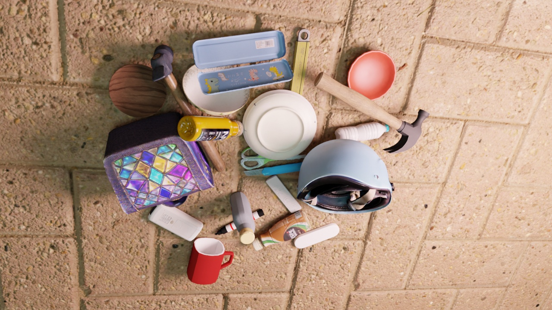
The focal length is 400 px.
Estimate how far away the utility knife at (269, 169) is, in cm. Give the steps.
Edge pixels: (245, 174), (300, 166)
Actual size across the line of sight ≈ 14.5 cm
Apparent size = √((300 − 245)² + (174 − 166)²) = 56 px
Depth = focal length × actual size / apparent size = 400 × 14.5 / 56 = 103.6 cm
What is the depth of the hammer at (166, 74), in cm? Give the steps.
Edge pixels: (159, 45), (218, 171)
Actual size across the line of sight ≈ 31.4 cm
Apparent size = √((218 − 159)² + (171 − 45)²) = 139 px
Depth = focal length × actual size / apparent size = 400 × 31.4 / 139 = 90.4 cm
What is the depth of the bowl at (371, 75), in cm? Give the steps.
Edge pixels: (371, 50), (371, 100)
Actual size across the line of sight ≈ 12.0 cm
Apparent size = 100 − 50 = 50 px
Depth = focal length × actual size / apparent size = 400 × 12.0 / 50 = 96.0 cm
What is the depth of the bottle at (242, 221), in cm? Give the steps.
Edge pixels: (236, 192), (250, 243)
Actual size across the line of sight ≈ 13.3 cm
Apparent size = √((250 − 236)² + (243 − 192)²) = 53 px
Depth = focal length × actual size / apparent size = 400 × 13.3 / 53 = 100.4 cm
